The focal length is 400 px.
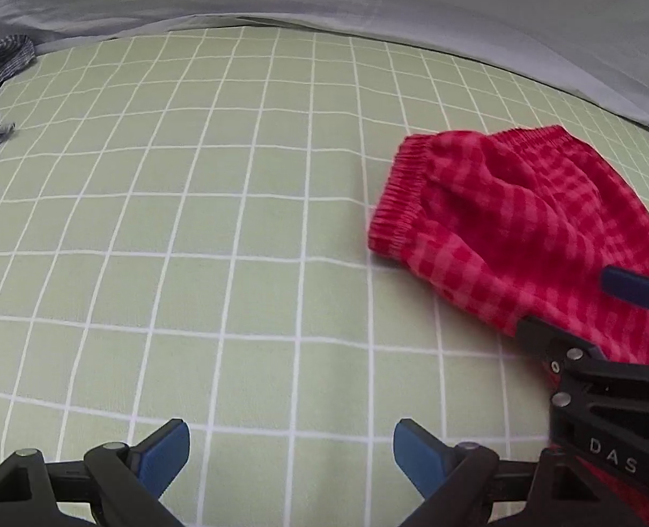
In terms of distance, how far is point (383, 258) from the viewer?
23.4cm

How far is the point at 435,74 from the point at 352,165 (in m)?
0.19

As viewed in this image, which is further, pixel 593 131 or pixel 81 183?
pixel 593 131

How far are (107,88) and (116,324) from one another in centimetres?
25.1

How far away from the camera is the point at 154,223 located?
231 millimetres

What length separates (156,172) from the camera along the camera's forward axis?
25.4 cm

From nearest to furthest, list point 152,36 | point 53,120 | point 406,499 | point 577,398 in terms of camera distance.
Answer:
point 577,398, point 406,499, point 53,120, point 152,36

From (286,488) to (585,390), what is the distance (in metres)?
0.14

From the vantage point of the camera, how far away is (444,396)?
19.3 centimetres

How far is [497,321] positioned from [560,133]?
235 millimetres

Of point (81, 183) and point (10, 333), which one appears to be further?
point (81, 183)

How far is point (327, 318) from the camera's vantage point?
20.9 cm

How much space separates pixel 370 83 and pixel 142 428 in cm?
32.6

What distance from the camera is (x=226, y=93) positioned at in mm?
310

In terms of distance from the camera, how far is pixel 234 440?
169 millimetres

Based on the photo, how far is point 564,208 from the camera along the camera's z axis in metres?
0.25

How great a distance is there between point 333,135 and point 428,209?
110 millimetres

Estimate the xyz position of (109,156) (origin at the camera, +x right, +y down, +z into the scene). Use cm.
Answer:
(-15.7, -8.6, 26.1)

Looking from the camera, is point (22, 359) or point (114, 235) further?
point (114, 235)

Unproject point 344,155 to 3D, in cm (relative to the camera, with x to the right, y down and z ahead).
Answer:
(1.5, -7.7, 27.9)

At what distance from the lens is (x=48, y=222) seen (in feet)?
0.74

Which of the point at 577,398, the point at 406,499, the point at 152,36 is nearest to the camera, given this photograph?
the point at 577,398

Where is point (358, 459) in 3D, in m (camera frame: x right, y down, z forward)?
(0.017, 0.091, 0.171)
